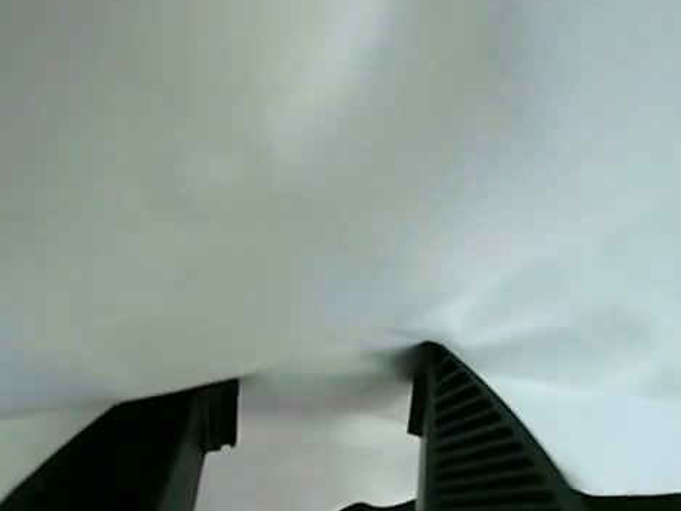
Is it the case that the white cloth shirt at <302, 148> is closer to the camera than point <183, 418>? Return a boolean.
True
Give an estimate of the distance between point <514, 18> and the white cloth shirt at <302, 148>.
About 3.5 cm
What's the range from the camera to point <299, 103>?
About 10.1 cm
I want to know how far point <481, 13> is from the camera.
About 9.5 cm
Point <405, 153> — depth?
About 10.8 cm
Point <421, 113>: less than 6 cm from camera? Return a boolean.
False
